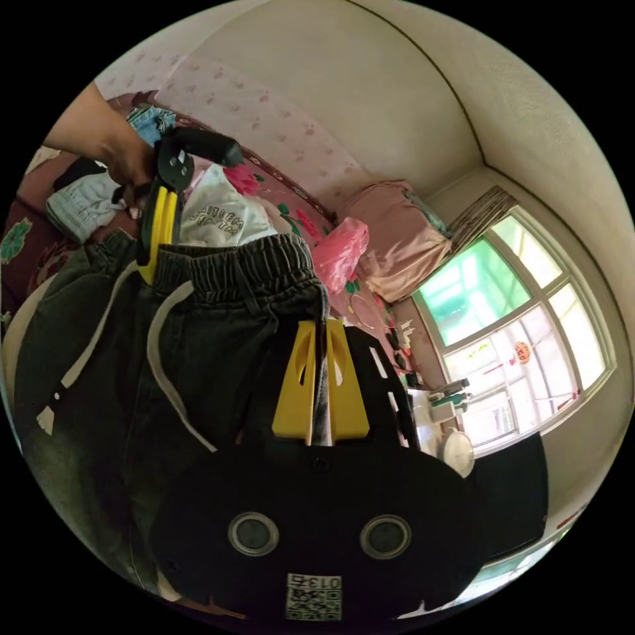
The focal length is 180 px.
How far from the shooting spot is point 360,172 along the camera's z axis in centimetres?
135.2

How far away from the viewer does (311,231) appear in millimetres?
1117

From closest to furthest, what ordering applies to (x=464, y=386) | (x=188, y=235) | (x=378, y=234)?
(x=188, y=235)
(x=464, y=386)
(x=378, y=234)

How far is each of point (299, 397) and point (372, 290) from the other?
4.718 feet

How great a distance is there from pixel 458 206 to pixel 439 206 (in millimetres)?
204

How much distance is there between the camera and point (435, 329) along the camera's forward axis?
1385mm

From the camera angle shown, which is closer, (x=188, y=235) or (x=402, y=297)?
(x=188, y=235)

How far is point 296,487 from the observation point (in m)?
0.04

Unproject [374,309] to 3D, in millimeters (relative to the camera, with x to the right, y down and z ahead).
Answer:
(390, -93, 1231)

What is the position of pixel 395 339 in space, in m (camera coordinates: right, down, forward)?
(0.526, 0.110, 1.191)

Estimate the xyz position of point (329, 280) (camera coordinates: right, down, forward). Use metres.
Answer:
(0.047, -0.181, 0.761)

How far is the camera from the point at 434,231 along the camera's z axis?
3.794ft

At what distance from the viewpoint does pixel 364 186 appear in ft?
4.80

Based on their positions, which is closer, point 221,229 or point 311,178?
point 221,229

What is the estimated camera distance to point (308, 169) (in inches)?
50.61

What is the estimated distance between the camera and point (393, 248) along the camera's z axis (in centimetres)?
127.4

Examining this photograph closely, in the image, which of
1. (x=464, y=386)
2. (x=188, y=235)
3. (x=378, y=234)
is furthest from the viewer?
(x=378, y=234)

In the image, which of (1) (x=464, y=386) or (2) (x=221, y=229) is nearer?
(2) (x=221, y=229)

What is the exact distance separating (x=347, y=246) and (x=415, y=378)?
0.95 meters

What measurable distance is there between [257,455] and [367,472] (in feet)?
0.11

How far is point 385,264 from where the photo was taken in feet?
4.36

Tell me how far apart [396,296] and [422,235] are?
21.50 inches

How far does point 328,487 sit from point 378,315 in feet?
4.09
